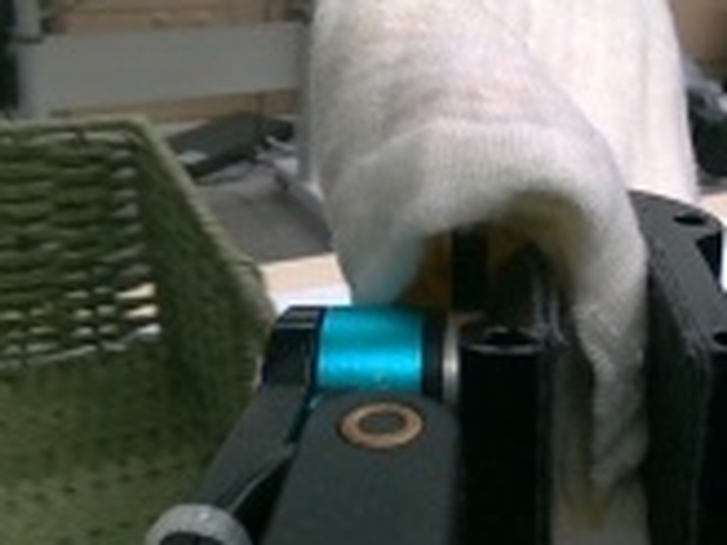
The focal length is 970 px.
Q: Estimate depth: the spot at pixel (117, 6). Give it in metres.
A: Approximately 2.193 metres
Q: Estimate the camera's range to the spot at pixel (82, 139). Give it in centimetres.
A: Approximately 42.6 centimetres
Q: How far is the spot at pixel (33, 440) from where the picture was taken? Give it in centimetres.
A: Approximately 41.3 centimetres
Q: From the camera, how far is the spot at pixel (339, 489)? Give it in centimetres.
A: Approximately 6.6 centimetres
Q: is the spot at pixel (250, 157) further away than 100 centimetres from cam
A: Yes
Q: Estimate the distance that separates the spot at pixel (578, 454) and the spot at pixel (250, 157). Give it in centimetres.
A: Approximately 243.1 centimetres
